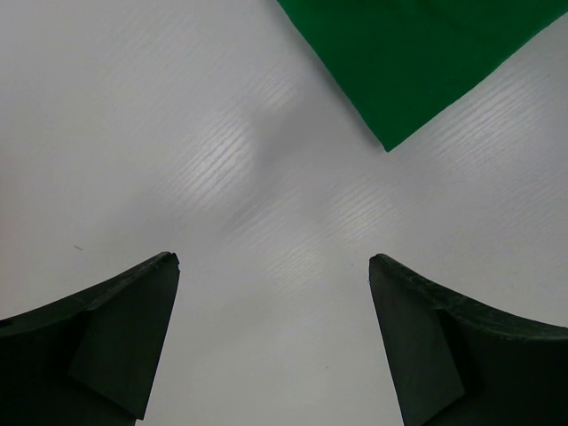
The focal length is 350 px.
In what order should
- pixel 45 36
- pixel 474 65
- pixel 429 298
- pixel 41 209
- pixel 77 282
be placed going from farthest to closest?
pixel 77 282 > pixel 41 209 > pixel 45 36 > pixel 474 65 > pixel 429 298

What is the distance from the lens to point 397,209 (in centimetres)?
24.8

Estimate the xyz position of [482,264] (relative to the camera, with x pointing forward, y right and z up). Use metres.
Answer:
(0.259, 0.147, -0.035)

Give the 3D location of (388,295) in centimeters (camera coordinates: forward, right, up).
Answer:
(12.1, 3.6, -2.7)

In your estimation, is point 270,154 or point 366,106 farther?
point 270,154

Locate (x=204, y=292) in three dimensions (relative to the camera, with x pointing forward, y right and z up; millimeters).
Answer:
(282, -67, -60)

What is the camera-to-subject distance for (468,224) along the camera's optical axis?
0.249 m

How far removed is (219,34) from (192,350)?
25.1 centimetres

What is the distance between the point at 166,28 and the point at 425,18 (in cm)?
15.4

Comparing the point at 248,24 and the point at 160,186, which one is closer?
the point at 248,24

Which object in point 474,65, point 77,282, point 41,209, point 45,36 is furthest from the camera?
point 77,282

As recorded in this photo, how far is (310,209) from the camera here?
0.826ft

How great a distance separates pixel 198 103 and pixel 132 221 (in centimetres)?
10.4

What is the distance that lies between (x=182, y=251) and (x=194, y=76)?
0.128m

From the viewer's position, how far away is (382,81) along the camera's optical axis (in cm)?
20.9

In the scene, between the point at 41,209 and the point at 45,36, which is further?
the point at 41,209

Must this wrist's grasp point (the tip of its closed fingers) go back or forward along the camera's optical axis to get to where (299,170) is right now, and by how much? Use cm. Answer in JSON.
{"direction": "forward", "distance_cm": 9.2}

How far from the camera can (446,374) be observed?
0.254 feet

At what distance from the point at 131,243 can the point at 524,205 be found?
0.291 meters

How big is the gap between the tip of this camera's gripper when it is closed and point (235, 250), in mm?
122

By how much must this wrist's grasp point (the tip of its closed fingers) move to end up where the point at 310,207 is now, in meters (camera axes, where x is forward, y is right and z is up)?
(0.101, 0.023, 0.024)

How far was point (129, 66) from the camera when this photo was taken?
0.734ft

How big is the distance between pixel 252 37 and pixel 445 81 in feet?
0.393

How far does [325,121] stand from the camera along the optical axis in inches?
9.01

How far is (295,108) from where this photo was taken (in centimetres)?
22.7

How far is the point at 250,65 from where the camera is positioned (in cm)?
21.9

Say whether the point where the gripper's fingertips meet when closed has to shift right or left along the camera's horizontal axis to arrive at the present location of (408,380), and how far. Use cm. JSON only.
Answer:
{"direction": "right", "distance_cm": 4.2}
